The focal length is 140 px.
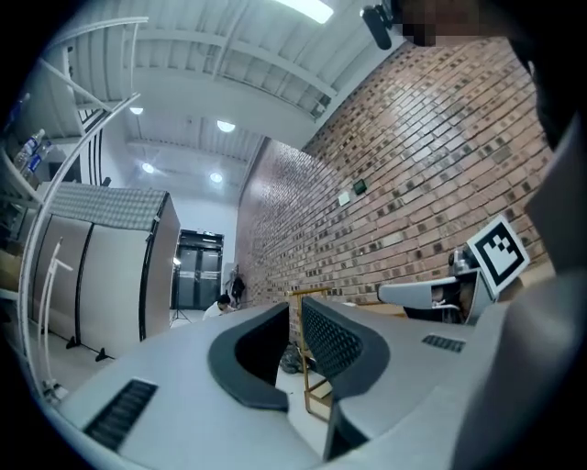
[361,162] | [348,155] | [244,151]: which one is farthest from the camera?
[244,151]

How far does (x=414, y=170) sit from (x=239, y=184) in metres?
7.063

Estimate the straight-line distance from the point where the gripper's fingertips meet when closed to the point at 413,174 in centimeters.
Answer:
89.2

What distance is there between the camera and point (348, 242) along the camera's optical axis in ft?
3.117

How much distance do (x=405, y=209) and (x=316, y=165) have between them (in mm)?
1028

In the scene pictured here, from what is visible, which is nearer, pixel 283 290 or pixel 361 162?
pixel 361 162

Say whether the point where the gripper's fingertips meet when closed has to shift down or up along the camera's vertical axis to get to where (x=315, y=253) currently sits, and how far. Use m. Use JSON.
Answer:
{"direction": "down", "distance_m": 0.133}

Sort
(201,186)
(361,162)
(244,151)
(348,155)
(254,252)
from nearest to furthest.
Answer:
(361,162), (348,155), (254,252), (244,151), (201,186)

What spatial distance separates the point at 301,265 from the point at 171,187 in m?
7.046

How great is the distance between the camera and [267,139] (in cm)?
366.8

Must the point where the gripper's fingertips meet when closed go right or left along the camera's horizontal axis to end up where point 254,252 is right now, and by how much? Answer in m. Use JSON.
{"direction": "left", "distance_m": 0.886}

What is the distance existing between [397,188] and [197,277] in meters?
6.318

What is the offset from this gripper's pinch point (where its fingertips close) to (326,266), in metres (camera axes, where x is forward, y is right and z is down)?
(0.996, 0.246, 0.222)

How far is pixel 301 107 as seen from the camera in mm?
1473

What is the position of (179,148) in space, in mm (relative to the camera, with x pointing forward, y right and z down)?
(4023, -4582, -3368)

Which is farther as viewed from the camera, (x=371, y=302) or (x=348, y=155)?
(x=348, y=155)

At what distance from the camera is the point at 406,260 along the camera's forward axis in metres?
0.600

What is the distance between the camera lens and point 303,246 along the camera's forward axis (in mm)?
1423

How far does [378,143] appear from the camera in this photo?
78.8cm

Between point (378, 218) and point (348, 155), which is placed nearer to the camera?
point (378, 218)

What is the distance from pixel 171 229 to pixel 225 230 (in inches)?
177.28

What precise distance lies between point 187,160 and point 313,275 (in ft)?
22.298

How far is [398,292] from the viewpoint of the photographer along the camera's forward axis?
146 mm

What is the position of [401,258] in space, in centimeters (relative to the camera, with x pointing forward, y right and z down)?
(62.6, 56.3, 13.4)

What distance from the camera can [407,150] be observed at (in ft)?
2.019

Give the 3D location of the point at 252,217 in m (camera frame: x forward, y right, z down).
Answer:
(3.485, -1.097, -0.417)

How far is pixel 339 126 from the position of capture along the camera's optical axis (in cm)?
112.5
